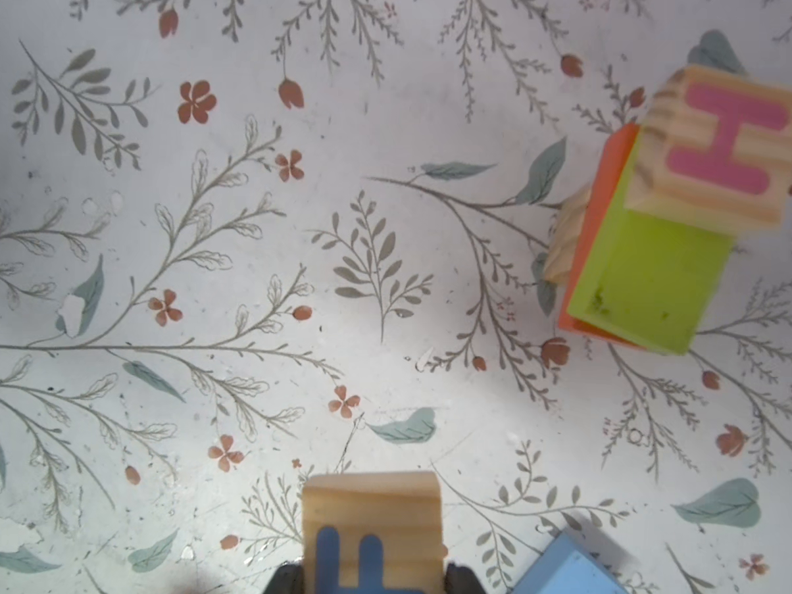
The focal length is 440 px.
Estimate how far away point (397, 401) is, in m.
0.184
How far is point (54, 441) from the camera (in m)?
0.192
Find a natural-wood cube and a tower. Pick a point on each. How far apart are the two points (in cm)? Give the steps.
Natural-wood cube: pixel (372, 523), depth: about 9.1 cm
Tower: pixel (644, 283), depth: about 11.5 cm
Offset across the image: about 8.6 cm
Depth offset = 11.5 - 9.1 = 2.4 cm
Distance = sqrt(offset across the image^2 + depth offset^2) = sqrt(8.6^2 + 2.4^2) = 8.9 cm
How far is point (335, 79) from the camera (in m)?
0.177
